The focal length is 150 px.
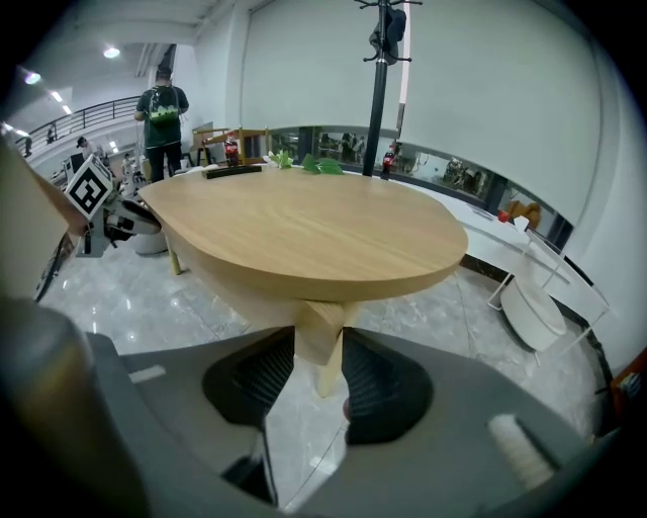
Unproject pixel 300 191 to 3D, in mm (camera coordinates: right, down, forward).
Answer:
(-26, -77, 186)

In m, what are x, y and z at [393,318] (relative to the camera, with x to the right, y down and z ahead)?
(0.279, 0.253, 0.528)

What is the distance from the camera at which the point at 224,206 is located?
12.9 cm

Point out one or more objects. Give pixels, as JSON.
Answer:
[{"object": "white round stool", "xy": [537, 309]}]

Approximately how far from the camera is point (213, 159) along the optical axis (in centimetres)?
131.7

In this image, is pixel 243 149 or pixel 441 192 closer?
pixel 243 149

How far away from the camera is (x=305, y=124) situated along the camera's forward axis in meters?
1.047

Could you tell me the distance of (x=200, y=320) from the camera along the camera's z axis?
438 millimetres

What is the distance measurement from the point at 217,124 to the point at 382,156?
1809mm

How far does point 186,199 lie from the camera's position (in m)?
0.154

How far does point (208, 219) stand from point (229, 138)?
69.4cm

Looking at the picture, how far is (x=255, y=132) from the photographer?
857 mm

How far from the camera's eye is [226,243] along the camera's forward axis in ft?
0.263

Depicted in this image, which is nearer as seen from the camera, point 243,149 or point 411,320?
point 411,320

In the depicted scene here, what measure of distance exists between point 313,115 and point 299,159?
40.6 centimetres

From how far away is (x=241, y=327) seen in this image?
45.0 cm

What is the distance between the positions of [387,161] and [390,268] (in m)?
1.027

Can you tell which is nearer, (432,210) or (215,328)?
(432,210)
